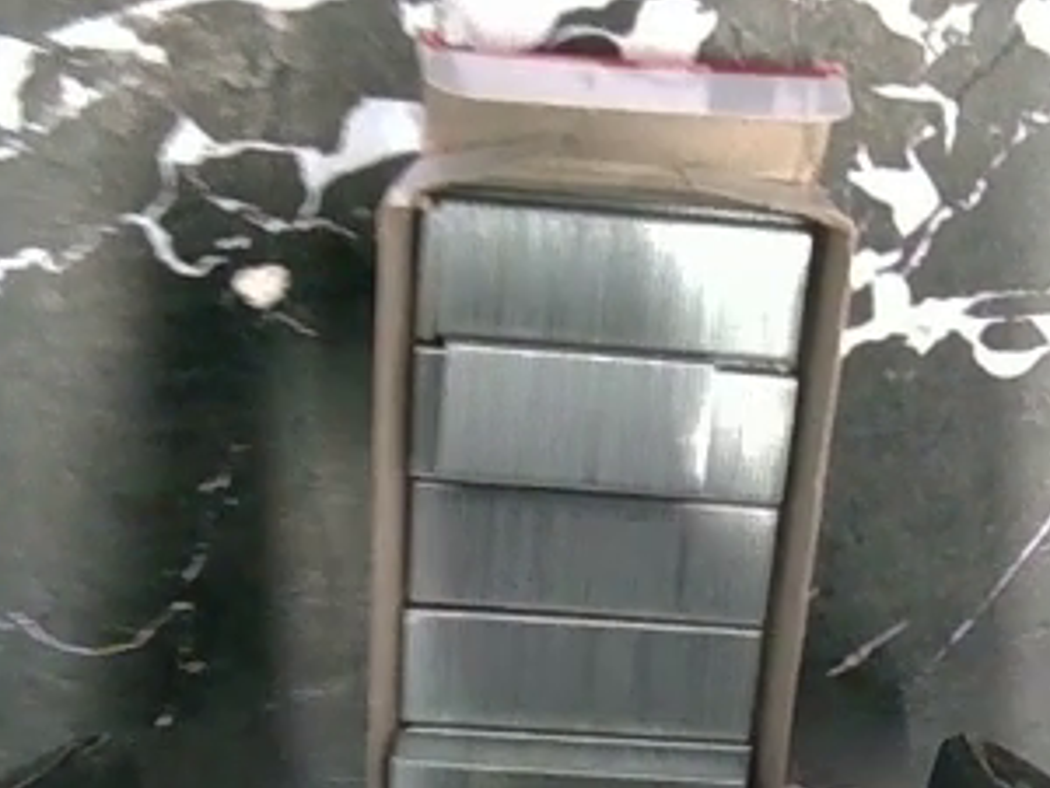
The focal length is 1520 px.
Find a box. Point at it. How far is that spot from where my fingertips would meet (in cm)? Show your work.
Where the fingertips would meet: pixel (524, 773), depth ≈ 14.9 cm
Box: pixel (638, 138), depth ≈ 13.3 cm
Ahead = object depth − fingertip depth = 13.3 − 14.9 = -1.6 cm
Right of the fingertips ≈ 1.1 cm
Down from the fingertips ≈ -5.7 cm
Straight-line distance = √(ahead² + right² + down²) = √((-1.6)² + 1.1² + (-5.7)²) = 6.0 cm
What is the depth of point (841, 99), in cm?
13.1
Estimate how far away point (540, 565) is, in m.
0.145
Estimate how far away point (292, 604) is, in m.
0.154
